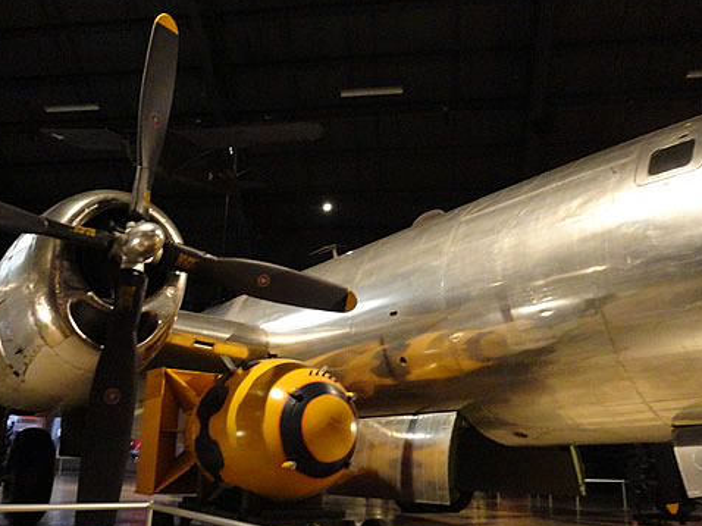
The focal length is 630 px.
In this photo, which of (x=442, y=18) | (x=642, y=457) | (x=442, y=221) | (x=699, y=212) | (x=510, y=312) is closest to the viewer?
(x=699, y=212)

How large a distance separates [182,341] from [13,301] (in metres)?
1.95

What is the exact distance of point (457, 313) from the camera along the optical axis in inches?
223

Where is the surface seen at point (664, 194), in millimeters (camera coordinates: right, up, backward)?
(2172, 470, -4534)

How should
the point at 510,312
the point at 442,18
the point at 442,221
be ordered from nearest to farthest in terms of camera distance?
the point at 510,312 < the point at 442,221 < the point at 442,18

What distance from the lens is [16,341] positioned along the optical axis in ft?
17.6

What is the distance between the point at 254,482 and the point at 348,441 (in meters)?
0.79

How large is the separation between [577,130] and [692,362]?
14.5 meters

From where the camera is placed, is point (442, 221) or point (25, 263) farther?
point (442, 221)

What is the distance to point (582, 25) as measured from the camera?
607 inches

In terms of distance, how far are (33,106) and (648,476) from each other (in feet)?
58.9

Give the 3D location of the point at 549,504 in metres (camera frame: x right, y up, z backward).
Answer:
(4.74, -5.77, -15.14)

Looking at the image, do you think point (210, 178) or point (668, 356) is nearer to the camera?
point (668, 356)

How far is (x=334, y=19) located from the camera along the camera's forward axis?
617 inches

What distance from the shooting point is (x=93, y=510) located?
4.31 meters

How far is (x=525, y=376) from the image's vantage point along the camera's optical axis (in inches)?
206

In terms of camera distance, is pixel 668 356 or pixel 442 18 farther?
pixel 442 18

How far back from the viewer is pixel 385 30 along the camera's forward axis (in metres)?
15.8

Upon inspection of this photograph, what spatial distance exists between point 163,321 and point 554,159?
1499 centimetres

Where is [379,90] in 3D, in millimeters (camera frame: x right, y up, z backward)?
(739, 4536, -16915)

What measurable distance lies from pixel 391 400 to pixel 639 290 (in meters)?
2.84

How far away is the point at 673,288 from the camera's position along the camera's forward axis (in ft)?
14.0

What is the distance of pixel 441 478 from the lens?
5.27 metres
